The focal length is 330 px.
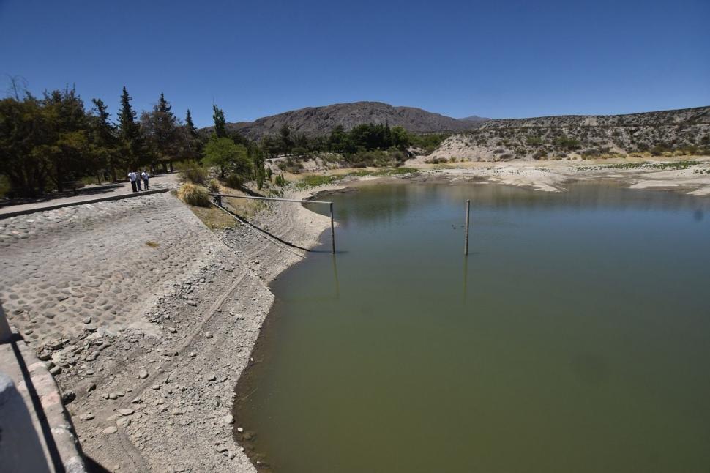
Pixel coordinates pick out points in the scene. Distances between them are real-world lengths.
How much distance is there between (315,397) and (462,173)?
5592cm

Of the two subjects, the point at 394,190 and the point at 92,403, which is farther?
the point at 394,190

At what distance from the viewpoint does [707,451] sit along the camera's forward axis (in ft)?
22.6

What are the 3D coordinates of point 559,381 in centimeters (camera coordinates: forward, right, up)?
(895, 554, -393)

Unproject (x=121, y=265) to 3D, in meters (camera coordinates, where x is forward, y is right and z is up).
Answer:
(11.15, -7.86, -0.97)

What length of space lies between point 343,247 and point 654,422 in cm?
1608

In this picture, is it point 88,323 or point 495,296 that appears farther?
point 495,296

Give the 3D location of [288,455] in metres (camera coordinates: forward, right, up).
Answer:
(6.96, -1.40, -4.60)

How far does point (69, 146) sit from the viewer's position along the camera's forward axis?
744 inches

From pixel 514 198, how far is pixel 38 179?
1565 inches

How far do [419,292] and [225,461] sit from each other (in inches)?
393

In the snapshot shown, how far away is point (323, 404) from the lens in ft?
27.7

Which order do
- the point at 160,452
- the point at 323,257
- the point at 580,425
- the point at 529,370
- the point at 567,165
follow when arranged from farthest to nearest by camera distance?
the point at 567,165 → the point at 323,257 → the point at 529,370 → the point at 580,425 → the point at 160,452

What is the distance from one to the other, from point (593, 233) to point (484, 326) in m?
16.6

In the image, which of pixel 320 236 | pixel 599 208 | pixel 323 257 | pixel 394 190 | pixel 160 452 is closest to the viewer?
pixel 160 452

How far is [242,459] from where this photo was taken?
6.59 meters

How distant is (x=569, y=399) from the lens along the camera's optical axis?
8328 millimetres

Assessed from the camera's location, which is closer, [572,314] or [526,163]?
[572,314]

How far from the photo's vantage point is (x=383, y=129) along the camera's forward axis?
253 feet

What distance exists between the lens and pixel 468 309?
13008 millimetres

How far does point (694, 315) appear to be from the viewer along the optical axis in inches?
469

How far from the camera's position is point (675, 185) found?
38219mm

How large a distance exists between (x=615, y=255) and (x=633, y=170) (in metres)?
44.5
